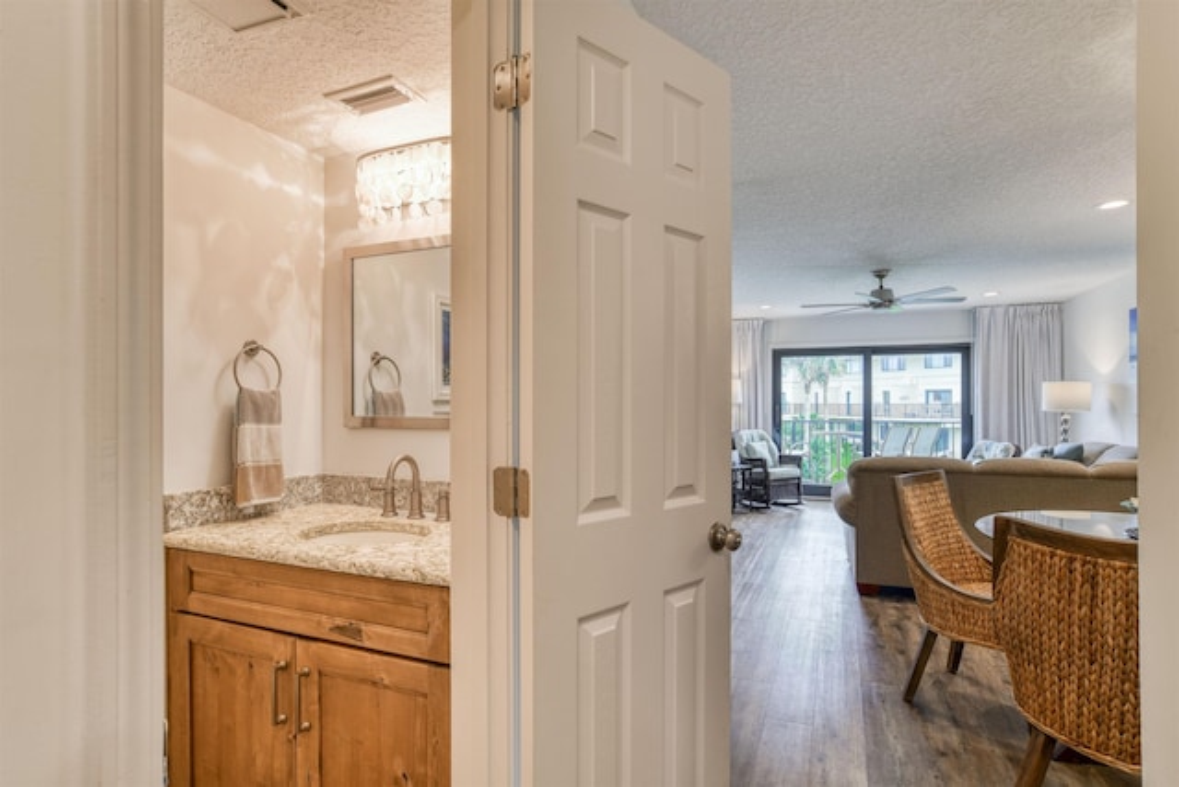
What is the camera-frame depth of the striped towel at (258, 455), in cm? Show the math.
Opposite edges: (257, 389), (256, 506)
Actual size across the view ≈ 38.4 cm
Size in the image = √((257 - 256)² + (506 - 389)²) = 117 px
Focal length ≈ 650 px
Depth = focal length × actual size / size in the image = 650 × 38.4 / 117 = 213.3 cm
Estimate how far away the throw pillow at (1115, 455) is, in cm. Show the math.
Opposite edges: (1094, 462), (1137, 457)
Actual size across the view ≈ 33.1 cm
Size in the image = √((1137 - 1094)² + (462 - 457)²) = 43 px
Depth = focal length × actual size / size in the image = 650 × 33.1 / 43 = 500.3 cm
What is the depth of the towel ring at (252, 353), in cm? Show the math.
Opposite edges: (232, 370), (283, 370)
Actual size across the view ≈ 17.3 cm
Size in the image = 283 - 232 = 51 px
Depth = focal length × actual size / size in the image = 650 × 17.3 / 51 = 220.5 cm
